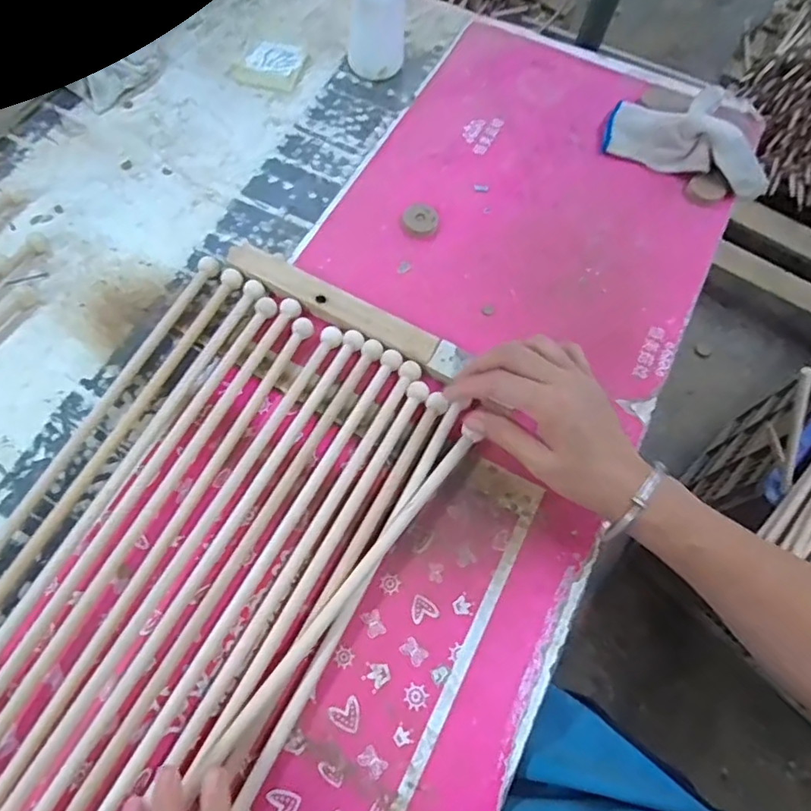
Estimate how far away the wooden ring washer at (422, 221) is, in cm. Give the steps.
Edges: (400, 221), (439, 221)
Physical span ≈ 3.9 cm
Span in pixels = 439 - 400 = 39 px
Focal length ≈ 560 px
Distance = focal length * physical span / span in pixels = 560 * 3.9 / 39 = 56.0 cm
